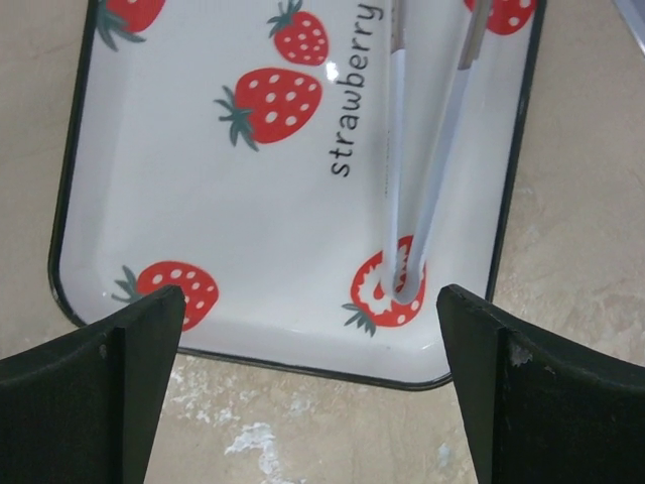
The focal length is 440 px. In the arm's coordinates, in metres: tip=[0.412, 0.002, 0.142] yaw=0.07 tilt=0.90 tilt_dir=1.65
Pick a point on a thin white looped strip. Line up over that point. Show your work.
Thin white looped strip: at (443, 161)
Going straight down, the gripper lands at: (316, 275)
Offset right in the picture ≈ 0.080 m
Offset up in the picture ≈ 0.071 m
Picture right, in the arm's axes = (cos(yaw), sin(yaw)) = (cos(0.07), sin(0.07)) = (0.998, 0.070)
Picture up, in the arm's axes = (-sin(yaw), cos(yaw)) = (-0.070, 0.998)
Move = offset right × picture right + offset up × picture up = 0.080 × (0.998, 0.070) + 0.071 × (-0.070, 0.998) = (0.075, 0.076) m
Target = tip + move = (0.412, 0.002) + (0.075, 0.076) = (0.487, 0.078) m
Length of the move = √(0.075² + 0.076²) = 0.107 m
Lined up already (within 0.02 m)? 0.107 ≥ 0.02, so no
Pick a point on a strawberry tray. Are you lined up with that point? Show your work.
Strawberry tray: at (182, 182)
Going straight down, the gripper lands at: (316, 275)
Offset right in the picture ≈ -0.082 m
Offset up in the picture ≈ 0.059 m
Picture right, in the arm's axes = (cos(yaw), sin(yaw)) = (cos(0.07), sin(0.07)) = (0.998, 0.070)
Picture up, in the arm's axes = (-sin(yaw), cos(yaw)) = (-0.070, 0.998)
Move = offset right × picture right + offset up × picture up = -0.082 × (0.998, 0.070) + 0.059 × (-0.070, 0.998) = (-0.086, 0.053) m
Target = tip + move = (0.412, 0.002) + (-0.086, 0.053) = (0.326, 0.055) m
Length of the move = √((-0.086)² + 0.053²) = 0.101 m
Lined up (within 0.02 m)? 0.101 ≥ 0.02, so no
